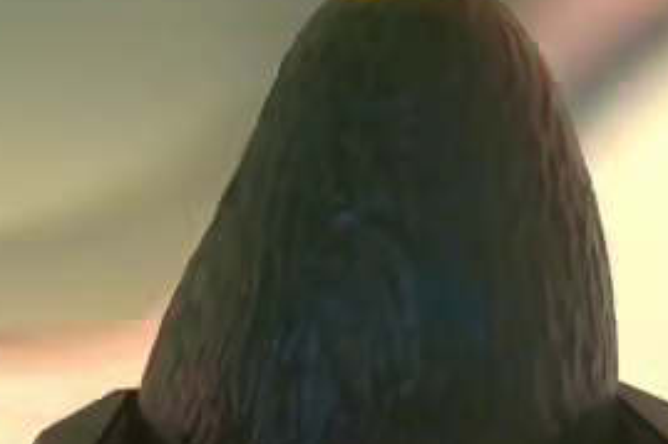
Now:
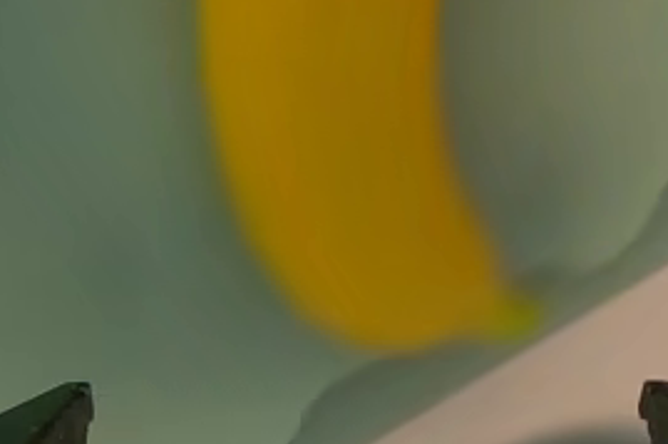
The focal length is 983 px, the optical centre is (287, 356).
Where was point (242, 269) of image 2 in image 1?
out of view
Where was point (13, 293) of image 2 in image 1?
out of view
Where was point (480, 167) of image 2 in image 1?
out of view
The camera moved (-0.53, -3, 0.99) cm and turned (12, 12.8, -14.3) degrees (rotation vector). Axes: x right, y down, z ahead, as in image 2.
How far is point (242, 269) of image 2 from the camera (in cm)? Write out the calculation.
In image 1: out of view, so can't triangulate
Depth by eye ~ 18.5 cm
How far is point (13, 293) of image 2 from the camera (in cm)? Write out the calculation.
In image 1: out of view, so can't triangulate
Depth by eye ~ 16.8 cm
